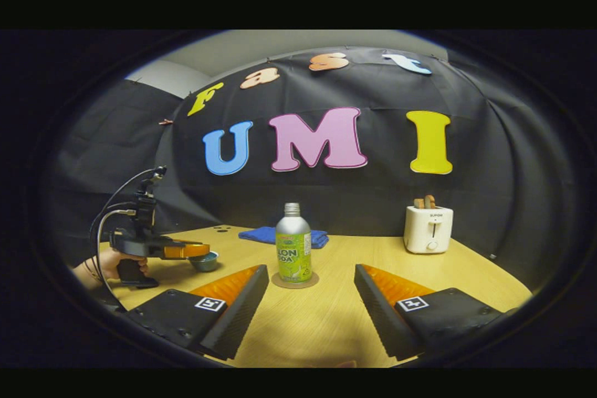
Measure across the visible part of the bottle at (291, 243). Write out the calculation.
True span ≈ 6.4 cm
Endpoints: (275, 244), (311, 242)
Span in pixels = √((311 - 275)² + (244 - 242)²) = 36 px
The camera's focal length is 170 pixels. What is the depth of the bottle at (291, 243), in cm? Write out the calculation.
Depth = focal length · true span / span in pixels = 170 · 6.4 / 36 = 30.2 cm
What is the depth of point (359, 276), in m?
0.130
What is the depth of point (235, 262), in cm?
39.4
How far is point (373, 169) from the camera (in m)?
0.547
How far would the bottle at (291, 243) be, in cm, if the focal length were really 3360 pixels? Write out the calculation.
Depth = focal length · true span / span in pixels = 3360 · 6.4 / 36 = 597.3 cm
